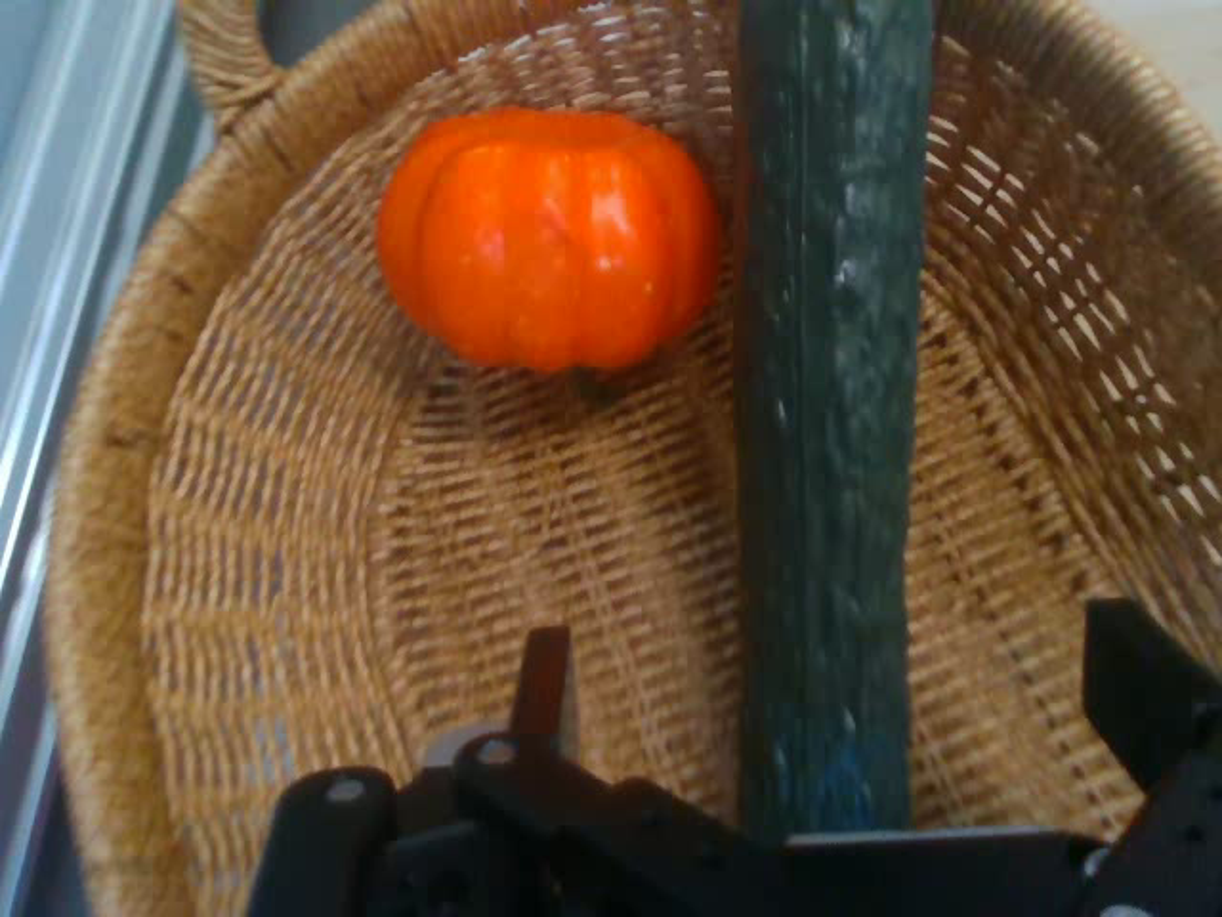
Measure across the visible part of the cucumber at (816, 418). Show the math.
Real size ~ 3.5 cm
Endpoints: (735, 416), (913, 421)
Size in the image = sqrt((913 - 735)**2 + (421 - 416)**2) = 178 px
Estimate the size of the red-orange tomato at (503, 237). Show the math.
Real size ~ 7.8 cm
Endpoints: (377, 230), (715, 250)
Size in the image = sqrt((715 - 377)**2 + (250 - 230)**2) = 339 px
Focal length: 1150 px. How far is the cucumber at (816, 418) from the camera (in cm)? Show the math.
Distance from the camera = focal length * real size / size in the image = 1150 * 3.5 / 178 = 22.6 cm
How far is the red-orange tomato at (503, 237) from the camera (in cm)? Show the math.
Distance from the camera = focal length * real size / size in the image = 1150 * 7.8 / 339 = 26.5 cm
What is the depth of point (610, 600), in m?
0.292
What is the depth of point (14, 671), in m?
0.400
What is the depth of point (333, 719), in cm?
29.3
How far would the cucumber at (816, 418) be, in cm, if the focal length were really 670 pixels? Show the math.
Distance from the camera = focal length * real size / size in the image = 670 * 3.5 / 178 = 13.2 cm
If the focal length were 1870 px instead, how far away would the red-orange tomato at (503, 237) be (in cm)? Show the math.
Distance from the camera = focal length * real size / size in the image = 1870 * 7.8 / 339 = 43.0 cm
